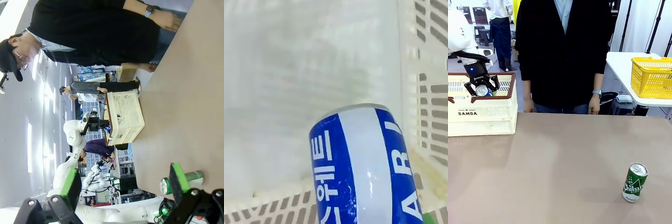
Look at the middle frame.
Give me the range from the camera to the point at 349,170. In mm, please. The point at 349,170 sits about 116 mm away.
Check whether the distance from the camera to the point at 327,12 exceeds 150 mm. Yes
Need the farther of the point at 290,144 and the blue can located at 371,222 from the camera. The point at 290,144 is farther.
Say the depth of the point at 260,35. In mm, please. Approximately 234 mm.
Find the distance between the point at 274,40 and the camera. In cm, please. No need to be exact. 24 cm or so.
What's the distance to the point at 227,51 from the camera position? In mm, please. Depth: 233 mm.
